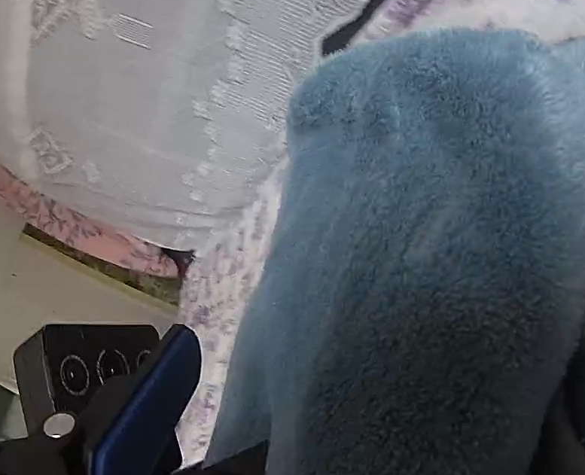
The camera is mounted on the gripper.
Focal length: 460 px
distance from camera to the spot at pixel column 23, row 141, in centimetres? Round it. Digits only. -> 104
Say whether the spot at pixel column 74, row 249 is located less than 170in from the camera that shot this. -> Yep.
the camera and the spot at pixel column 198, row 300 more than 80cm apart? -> Yep.
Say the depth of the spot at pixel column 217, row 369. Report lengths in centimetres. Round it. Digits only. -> 62
